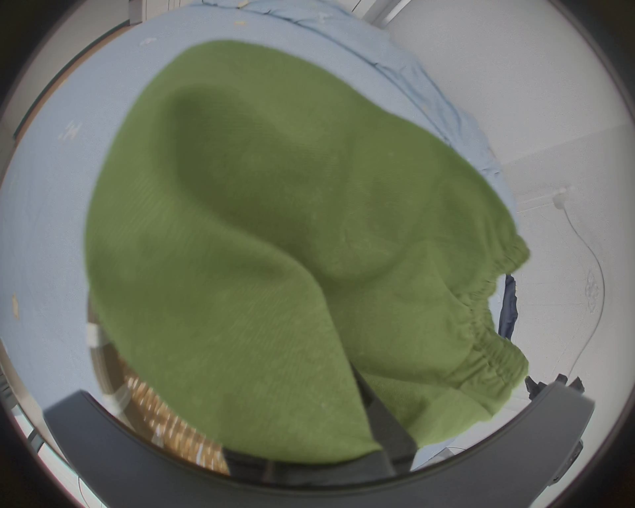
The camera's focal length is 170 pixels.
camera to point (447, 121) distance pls about 33.0 cm
